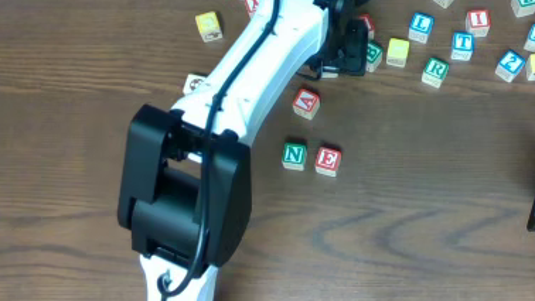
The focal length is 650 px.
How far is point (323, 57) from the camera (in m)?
0.768
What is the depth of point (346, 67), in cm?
79.2
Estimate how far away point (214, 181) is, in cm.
48.6
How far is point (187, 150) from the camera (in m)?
0.531
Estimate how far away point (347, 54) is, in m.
0.795
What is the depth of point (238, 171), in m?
0.483
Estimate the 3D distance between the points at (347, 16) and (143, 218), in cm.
28.4
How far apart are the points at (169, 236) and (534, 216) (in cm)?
41.5
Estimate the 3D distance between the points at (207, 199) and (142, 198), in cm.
5.9
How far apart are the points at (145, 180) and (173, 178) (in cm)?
3.2
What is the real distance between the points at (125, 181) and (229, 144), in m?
0.096
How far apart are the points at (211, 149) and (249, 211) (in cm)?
9.6
